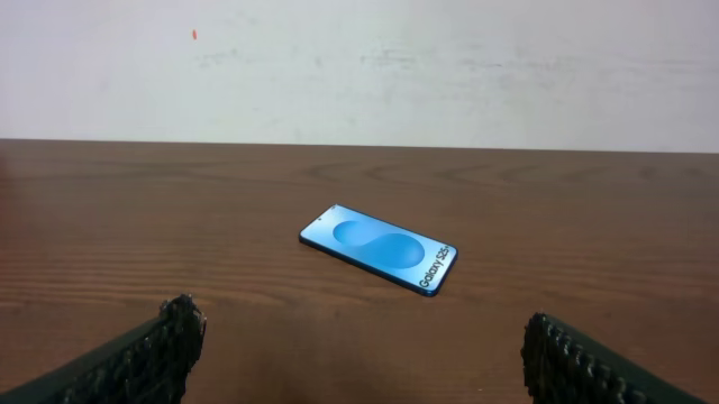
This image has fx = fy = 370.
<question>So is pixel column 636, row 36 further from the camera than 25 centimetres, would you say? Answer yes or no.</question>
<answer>Yes.</answer>
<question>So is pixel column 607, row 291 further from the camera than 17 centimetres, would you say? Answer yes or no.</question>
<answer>Yes.</answer>
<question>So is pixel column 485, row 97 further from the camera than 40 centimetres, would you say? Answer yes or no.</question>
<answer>Yes.</answer>
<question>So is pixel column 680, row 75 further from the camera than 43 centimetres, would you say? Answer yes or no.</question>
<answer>Yes.</answer>
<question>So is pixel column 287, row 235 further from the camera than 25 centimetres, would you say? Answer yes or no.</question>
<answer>Yes.</answer>
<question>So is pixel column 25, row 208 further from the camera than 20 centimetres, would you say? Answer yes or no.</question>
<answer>Yes.</answer>
